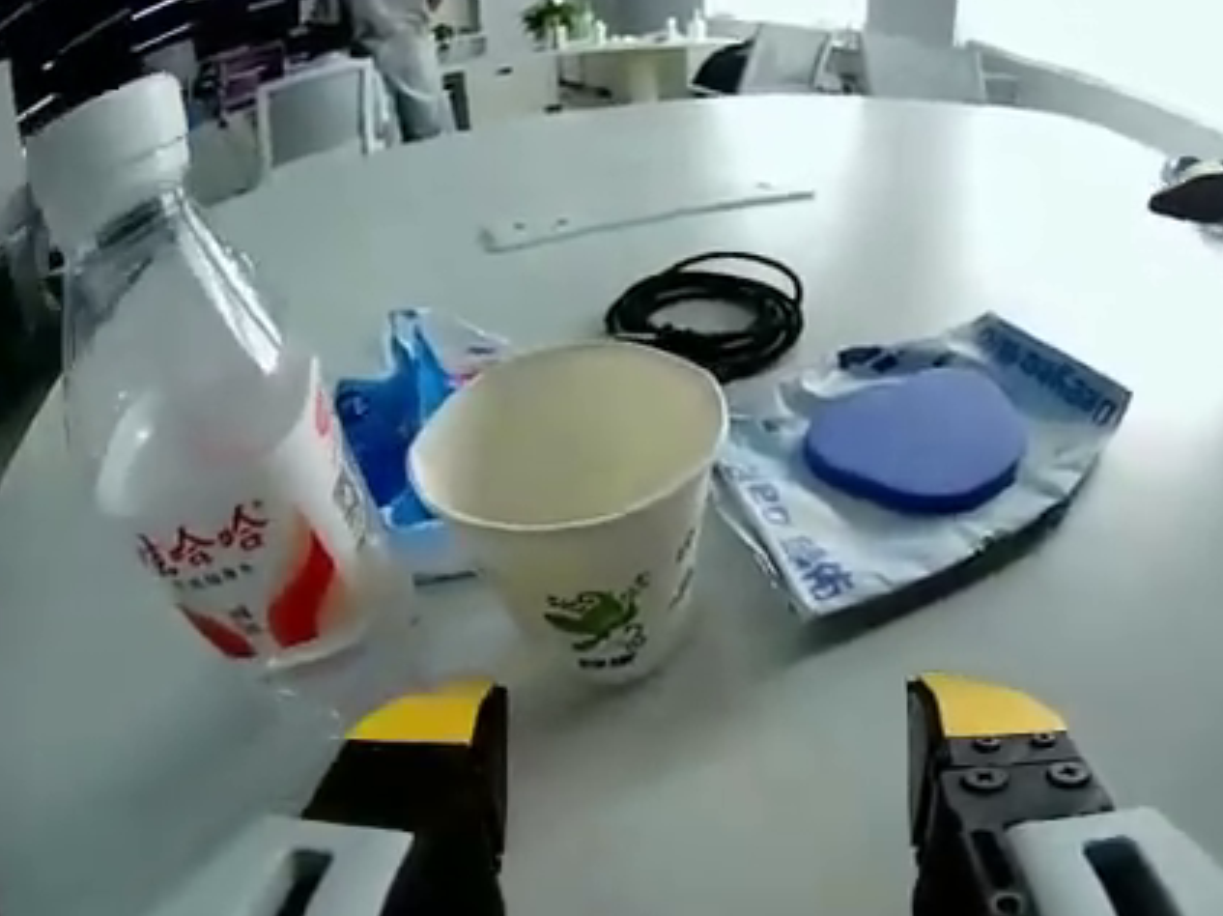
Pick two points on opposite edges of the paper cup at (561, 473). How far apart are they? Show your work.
Actual size ≈ 7.7 cm
Endpoints: (528, 632), (589, 342)
Size in pixels = √((589 − 528)² + (632 − 342)²) = 296 px
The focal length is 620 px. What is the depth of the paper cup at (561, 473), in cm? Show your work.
Distance = focal length × actual size / size in pixels = 620 × 7.7 / 296 = 16.1 cm
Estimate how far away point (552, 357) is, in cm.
16.0
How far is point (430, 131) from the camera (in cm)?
222.3
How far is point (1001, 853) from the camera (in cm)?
6.0
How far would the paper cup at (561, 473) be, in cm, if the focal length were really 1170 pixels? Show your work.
Distance = focal length × actual size / size in pixels = 1170 × 7.7 / 296 = 30.4 cm
